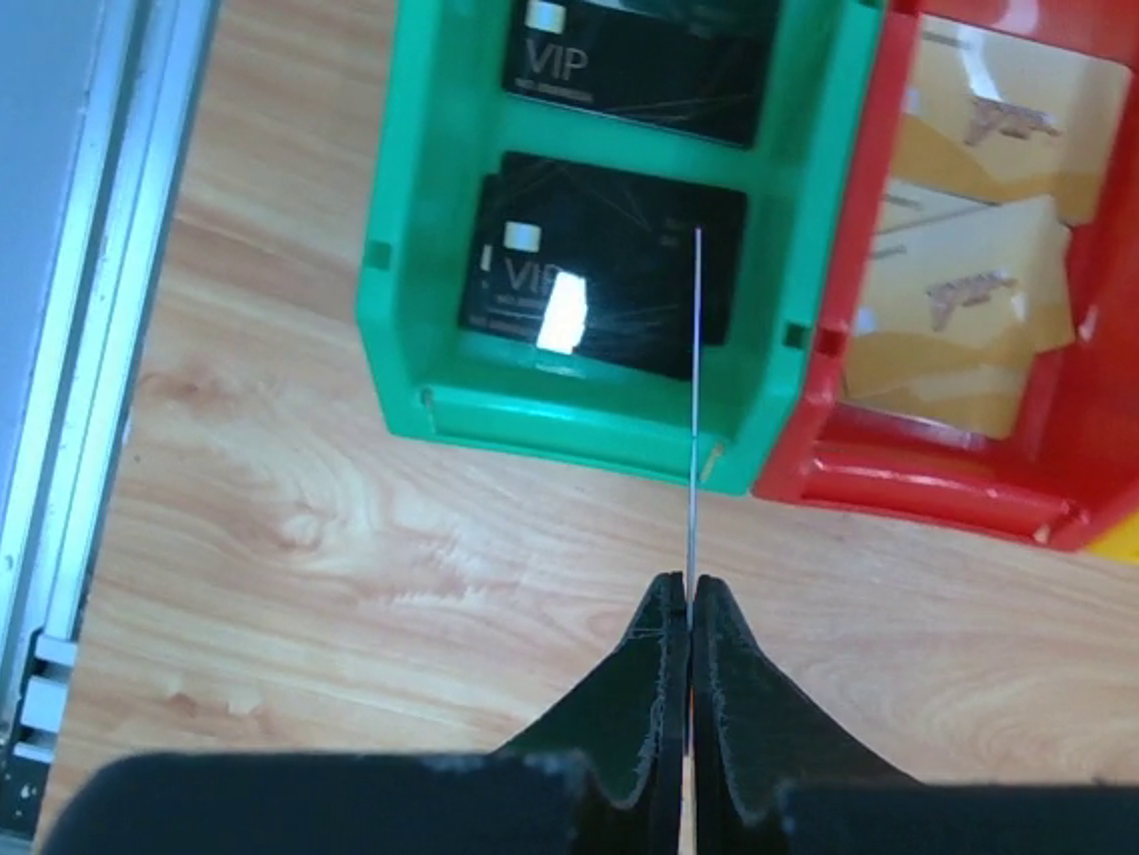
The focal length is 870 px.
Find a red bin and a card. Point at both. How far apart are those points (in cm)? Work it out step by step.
Red bin: pixel (1045, 485), depth ≈ 29.8 cm
Card: pixel (649, 61), depth ≈ 28.6 cm
Offset across the image ≈ 19.6 cm
Depth offset = 29.8 - 28.6 = 1.2 cm
Total distance = sqrt(offset across the image^2 + depth offset^2) = sqrt(19.6^2 + 1.2^2) = 19.6 cm
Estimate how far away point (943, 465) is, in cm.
29.8
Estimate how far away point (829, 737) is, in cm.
8.0
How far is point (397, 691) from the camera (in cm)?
33.1
